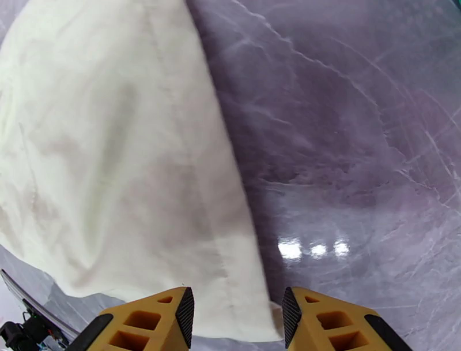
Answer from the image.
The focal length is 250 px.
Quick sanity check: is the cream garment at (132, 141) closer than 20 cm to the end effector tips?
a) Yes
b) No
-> a)
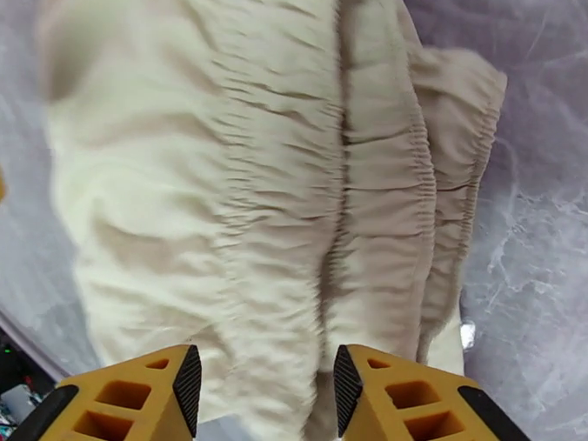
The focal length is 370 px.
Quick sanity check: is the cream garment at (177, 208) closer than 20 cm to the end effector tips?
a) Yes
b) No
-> a)
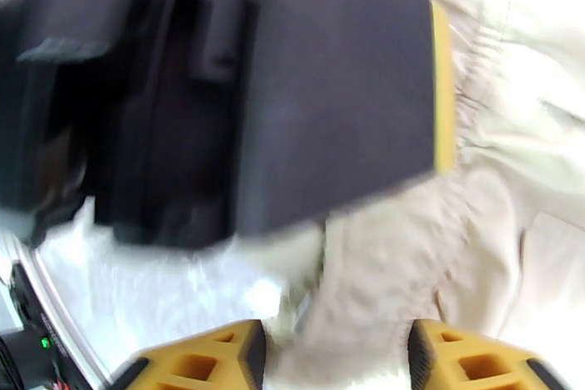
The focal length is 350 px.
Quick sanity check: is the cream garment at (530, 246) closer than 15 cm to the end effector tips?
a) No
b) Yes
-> b)
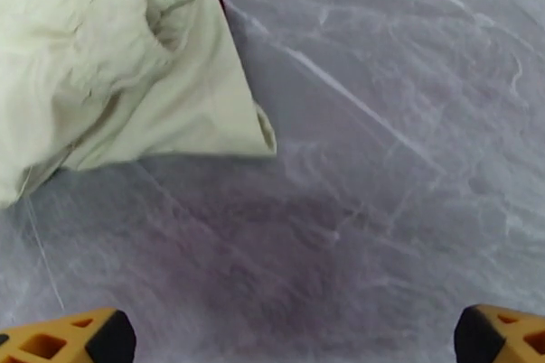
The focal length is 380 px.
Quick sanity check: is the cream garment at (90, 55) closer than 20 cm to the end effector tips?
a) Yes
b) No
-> a)
